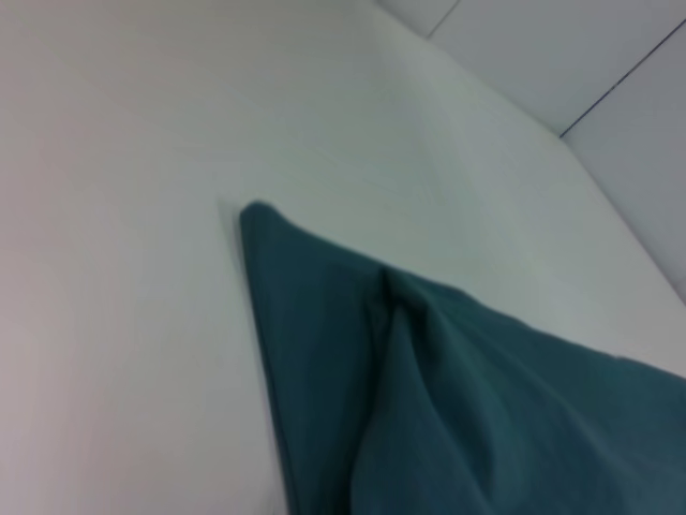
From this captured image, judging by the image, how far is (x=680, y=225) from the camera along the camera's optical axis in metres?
1.067

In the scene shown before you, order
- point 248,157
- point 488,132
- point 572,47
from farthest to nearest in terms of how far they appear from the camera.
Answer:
point 572,47 > point 488,132 > point 248,157

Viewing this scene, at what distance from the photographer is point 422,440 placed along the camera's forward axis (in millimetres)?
312

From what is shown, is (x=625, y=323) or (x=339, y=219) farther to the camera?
(x=625, y=323)

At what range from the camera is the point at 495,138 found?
91.3 centimetres

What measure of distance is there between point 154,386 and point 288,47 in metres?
0.437

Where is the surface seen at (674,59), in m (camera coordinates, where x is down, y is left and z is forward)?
(-0.357, -0.595, 1.158)

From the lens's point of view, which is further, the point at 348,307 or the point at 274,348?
the point at 348,307

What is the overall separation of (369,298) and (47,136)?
0.189 m

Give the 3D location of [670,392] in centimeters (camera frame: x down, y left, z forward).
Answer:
(12.2, -31.3, 61.8)

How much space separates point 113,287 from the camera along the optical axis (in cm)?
26.6

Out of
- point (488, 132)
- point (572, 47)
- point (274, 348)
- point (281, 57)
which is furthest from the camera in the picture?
point (572, 47)

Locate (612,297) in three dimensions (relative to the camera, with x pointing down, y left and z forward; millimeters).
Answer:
(41, -316, 754)

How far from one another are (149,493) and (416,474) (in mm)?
127

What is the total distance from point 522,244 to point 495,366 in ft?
0.872

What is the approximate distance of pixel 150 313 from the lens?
26.9cm

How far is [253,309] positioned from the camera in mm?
315

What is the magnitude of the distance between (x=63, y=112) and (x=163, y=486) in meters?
0.196

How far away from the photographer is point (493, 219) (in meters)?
0.659

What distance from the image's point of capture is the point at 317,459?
275mm

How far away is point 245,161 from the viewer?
408 millimetres

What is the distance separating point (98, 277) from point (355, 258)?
0.181 m

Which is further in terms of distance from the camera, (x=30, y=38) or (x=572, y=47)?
(x=572, y=47)
